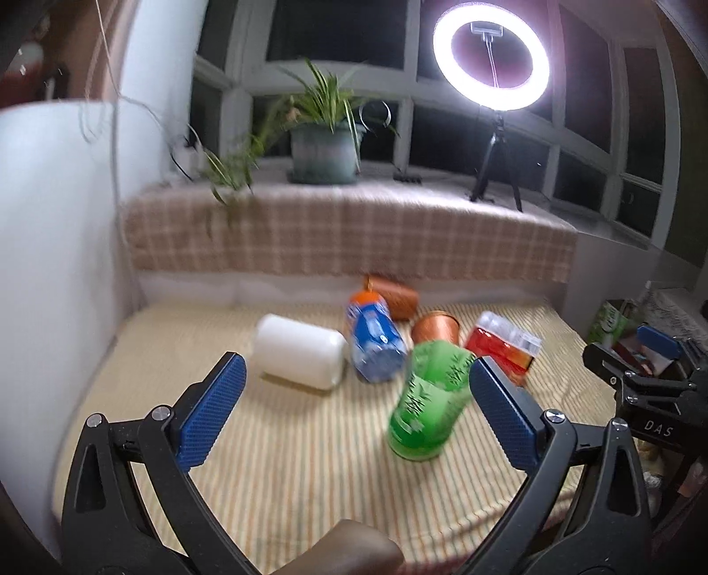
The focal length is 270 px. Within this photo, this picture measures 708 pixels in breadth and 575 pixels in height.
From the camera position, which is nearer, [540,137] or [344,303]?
[344,303]

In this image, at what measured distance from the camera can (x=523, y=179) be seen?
115.9cm

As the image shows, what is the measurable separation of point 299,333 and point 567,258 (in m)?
0.591

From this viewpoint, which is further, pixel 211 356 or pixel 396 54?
pixel 396 54

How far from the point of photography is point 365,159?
109.8 centimetres

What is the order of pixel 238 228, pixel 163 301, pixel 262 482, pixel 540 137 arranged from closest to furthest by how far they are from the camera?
pixel 262 482 < pixel 238 228 < pixel 163 301 < pixel 540 137

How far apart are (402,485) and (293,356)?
178 millimetres

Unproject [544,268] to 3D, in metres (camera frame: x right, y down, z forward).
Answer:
(0.412, -0.027, 0.490)

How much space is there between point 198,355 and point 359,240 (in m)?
0.300

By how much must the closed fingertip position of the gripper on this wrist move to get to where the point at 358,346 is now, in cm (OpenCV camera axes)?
(0.5, 4.3, 18.7)

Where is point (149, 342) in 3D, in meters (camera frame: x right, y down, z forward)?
(-0.322, 0.096, 0.330)

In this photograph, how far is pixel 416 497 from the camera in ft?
0.625

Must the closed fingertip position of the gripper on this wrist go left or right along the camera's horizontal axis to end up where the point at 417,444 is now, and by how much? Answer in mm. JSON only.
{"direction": "right", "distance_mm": 57}

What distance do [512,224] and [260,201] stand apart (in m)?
0.439

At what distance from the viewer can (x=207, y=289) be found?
44.4cm

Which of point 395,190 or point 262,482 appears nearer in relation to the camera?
point 262,482

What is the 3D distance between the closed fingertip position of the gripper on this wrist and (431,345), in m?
0.120

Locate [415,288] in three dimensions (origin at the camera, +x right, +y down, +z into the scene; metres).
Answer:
(0.109, 0.012, 0.483)

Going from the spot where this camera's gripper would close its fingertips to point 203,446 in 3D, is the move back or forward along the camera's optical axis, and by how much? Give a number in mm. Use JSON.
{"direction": "back", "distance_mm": 65}

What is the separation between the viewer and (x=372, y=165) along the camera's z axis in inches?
42.50

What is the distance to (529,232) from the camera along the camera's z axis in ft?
1.477

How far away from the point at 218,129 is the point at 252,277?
2.637ft

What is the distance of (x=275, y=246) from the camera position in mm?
417

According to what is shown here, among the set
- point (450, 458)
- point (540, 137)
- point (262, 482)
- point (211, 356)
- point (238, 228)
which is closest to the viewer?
point (262, 482)

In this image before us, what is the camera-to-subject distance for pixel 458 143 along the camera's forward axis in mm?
1063

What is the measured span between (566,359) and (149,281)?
0.785 metres

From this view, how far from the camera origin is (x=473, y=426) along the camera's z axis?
26.6cm
